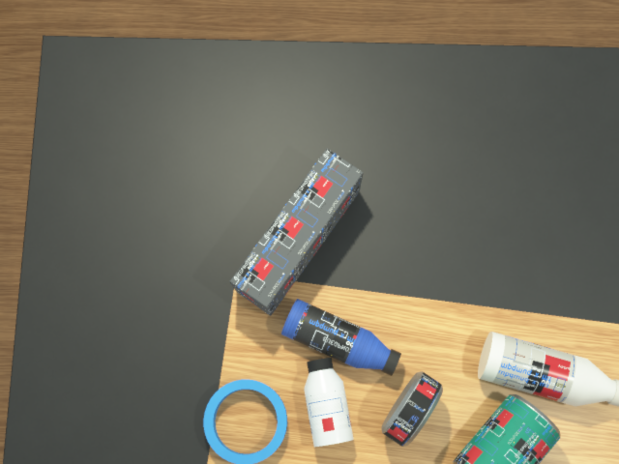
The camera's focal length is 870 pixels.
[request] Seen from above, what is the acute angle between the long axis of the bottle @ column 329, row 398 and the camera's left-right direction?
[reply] 80 degrees.
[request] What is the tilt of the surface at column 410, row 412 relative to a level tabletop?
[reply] 9 degrees.
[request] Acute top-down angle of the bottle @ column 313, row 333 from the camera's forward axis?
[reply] 64 degrees.
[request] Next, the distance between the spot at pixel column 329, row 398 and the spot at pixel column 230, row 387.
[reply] 12 cm.
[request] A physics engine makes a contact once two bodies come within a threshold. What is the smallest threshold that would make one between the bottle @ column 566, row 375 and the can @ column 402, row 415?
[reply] 5 cm.
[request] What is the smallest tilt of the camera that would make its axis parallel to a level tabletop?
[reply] 78 degrees.
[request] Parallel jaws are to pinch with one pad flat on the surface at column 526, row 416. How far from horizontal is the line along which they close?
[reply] 69 degrees.
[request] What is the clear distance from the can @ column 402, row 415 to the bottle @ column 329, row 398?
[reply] 3 cm.
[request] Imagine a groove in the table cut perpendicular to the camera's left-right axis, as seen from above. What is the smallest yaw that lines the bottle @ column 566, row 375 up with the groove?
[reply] 72 degrees.
